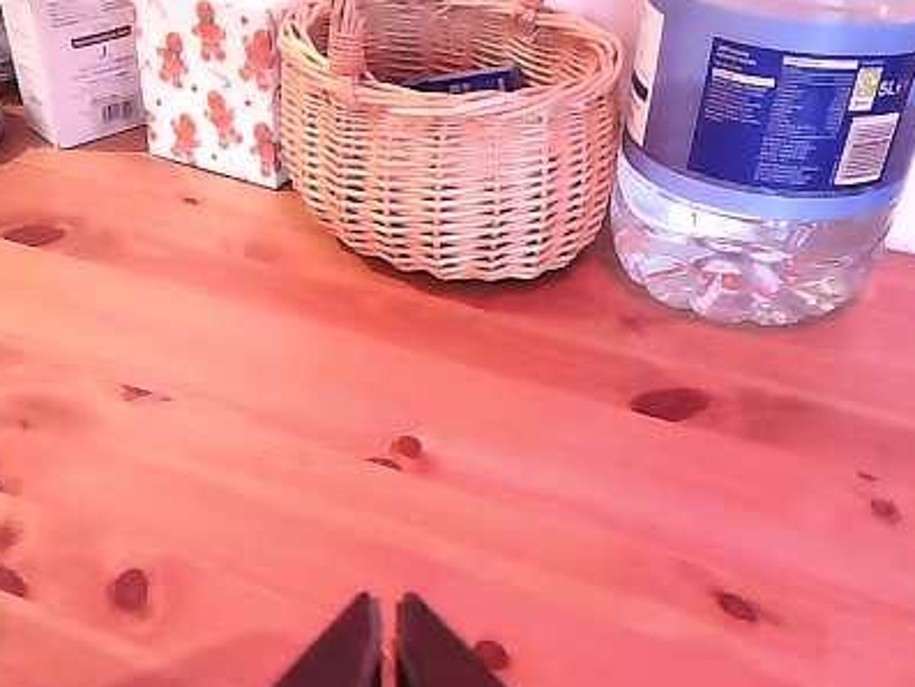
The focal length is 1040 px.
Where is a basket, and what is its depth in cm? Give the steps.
Pixel: (439, 183)
Endpoints: (282, 64), (621, 64)
Apparent size = 621 - 282 = 339 px
Actual size ~ 19.1 cm
Depth = focal length * actual size / apparent size = 1040 * 19.1 / 339 = 58.6 cm
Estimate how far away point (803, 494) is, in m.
0.483
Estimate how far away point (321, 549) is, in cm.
45.2
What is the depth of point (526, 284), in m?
0.625
